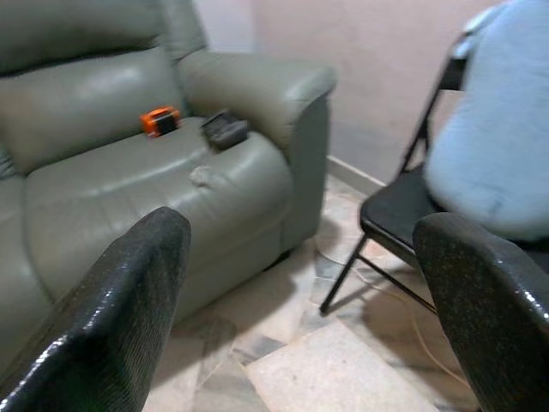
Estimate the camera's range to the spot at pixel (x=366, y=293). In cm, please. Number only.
102.0
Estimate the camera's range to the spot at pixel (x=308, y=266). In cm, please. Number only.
111.4
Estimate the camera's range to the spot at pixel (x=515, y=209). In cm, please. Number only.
63.1
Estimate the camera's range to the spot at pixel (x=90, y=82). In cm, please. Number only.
99.9
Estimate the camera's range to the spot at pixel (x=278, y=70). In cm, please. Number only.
93.0
